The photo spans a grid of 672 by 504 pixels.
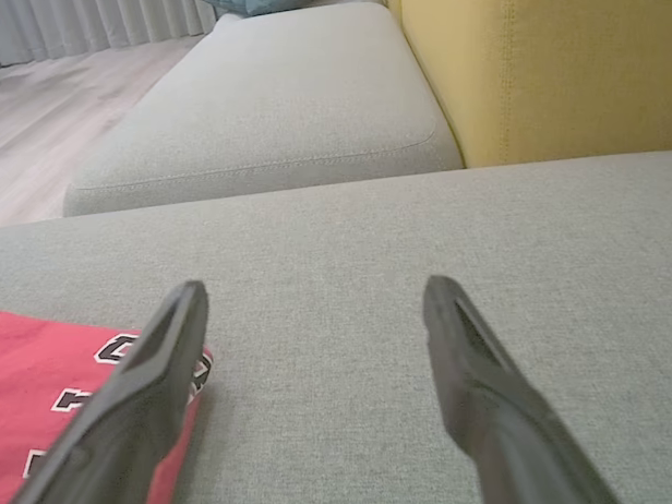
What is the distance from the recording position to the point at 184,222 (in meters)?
0.492

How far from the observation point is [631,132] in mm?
602

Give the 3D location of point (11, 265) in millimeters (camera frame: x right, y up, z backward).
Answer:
(-291, -12, -465)

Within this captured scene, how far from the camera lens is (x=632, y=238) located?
0.379 m

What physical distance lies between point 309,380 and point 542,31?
452 millimetres

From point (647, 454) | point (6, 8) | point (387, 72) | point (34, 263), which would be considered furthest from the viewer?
point (6, 8)

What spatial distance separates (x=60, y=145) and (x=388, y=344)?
2.067 m

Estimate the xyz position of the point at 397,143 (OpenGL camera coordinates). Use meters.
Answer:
(0.079, 0.141, -0.703)

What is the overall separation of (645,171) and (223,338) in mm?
387

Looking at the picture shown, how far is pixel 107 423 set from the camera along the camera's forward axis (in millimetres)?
74

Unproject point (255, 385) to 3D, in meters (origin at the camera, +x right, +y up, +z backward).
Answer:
(-0.045, -0.075, -0.301)

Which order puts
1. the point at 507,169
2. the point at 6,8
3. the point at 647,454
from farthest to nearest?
the point at 6,8
the point at 507,169
the point at 647,454

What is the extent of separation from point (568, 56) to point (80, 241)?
52.2cm

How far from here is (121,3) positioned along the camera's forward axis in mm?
3596

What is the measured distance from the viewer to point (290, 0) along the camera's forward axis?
1.645 meters

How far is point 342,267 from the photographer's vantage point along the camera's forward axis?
382mm

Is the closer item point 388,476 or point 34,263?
point 388,476

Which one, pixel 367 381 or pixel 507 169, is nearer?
pixel 367 381

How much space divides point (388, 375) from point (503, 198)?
0.223 m

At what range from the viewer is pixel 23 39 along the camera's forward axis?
3720 mm

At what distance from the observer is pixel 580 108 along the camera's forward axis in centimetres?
59.2

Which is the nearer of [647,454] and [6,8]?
[647,454]

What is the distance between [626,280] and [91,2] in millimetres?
4131
